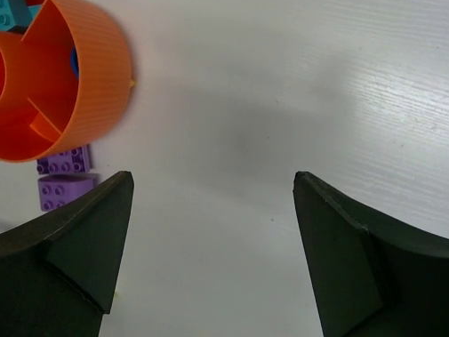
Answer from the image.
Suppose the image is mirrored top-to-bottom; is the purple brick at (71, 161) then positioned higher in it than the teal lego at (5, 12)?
yes

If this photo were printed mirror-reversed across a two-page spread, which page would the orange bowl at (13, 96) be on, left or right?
right

